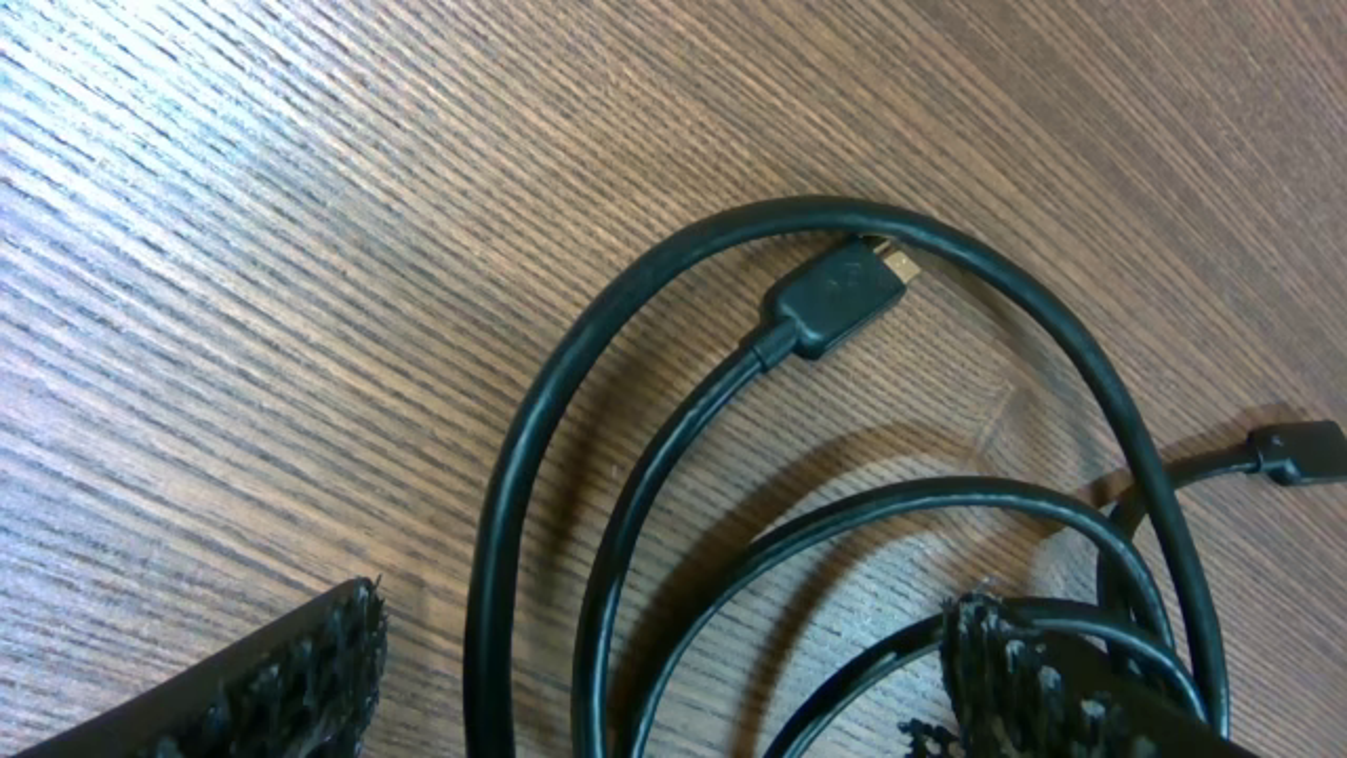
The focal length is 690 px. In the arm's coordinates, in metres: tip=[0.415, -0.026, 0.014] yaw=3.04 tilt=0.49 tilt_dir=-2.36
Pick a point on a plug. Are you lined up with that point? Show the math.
Plug: at (1301, 449)
Spot straight below the gripper: (634, 578)
Offset right in the picture ≈ 0.174 m
Offset up in the picture ≈ 0.011 m
Picture right, in the arm's axes = (cos(yaw), sin(yaw)) = (cos(3.04), sin(3.04)) = (-0.995, 0.101)
Picture up, in the arm's axes = (-sin(yaw), cos(yaw)) = (-0.101, -0.995)
Move = offset right × picture right + offset up × picture up = 0.174 × (-0.995, 0.101) + 0.011 × (-0.101, -0.995) = (-0.174, 0.007) m
Goal = tip + move = (0.415, -0.026) + (-0.174, 0.007) = (0.241, -0.019) m
Distance to move = √((-0.174)² + 0.007²) = 0.174 m
Lined up (within 0.02 m)? 0.174 ≥ 0.02, so no
